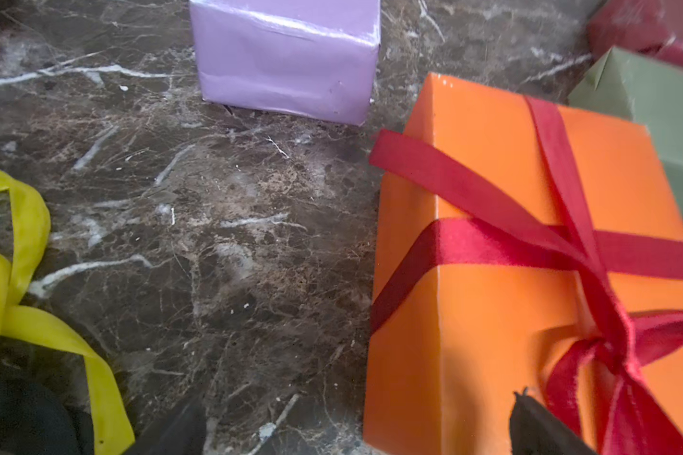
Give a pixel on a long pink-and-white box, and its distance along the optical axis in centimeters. I don't see the long pink-and-white box anywhere in the frame.
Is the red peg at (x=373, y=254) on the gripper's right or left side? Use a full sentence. There isn't a red peg in this view.
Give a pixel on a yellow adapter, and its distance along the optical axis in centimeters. I can't tell, because I don't see any yellow adapter.
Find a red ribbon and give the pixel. (x=463, y=243)
